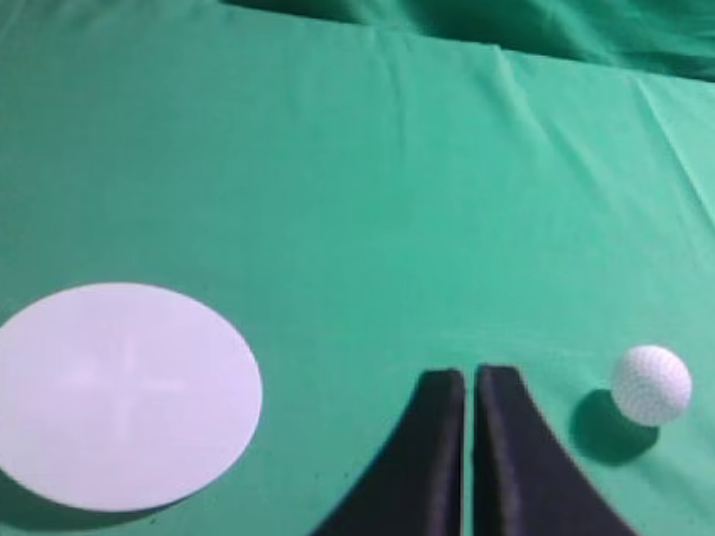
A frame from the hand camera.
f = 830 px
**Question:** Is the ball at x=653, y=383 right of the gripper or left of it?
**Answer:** right

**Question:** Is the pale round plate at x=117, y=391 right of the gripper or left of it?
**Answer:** left

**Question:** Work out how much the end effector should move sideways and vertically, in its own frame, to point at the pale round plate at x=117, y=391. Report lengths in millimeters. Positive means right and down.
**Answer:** [-155, 133]

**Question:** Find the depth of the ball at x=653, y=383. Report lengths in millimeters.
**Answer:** 414

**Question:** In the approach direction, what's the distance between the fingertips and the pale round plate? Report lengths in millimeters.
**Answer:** 212

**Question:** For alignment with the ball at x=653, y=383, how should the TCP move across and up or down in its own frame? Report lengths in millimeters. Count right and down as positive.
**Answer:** [92, 156]

